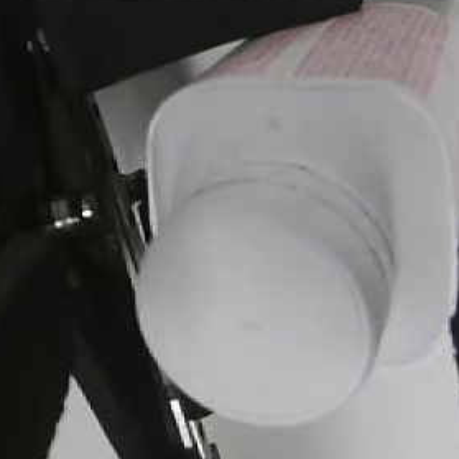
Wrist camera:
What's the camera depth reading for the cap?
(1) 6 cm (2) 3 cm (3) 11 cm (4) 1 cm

(3) 11 cm

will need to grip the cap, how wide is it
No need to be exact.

4 cm

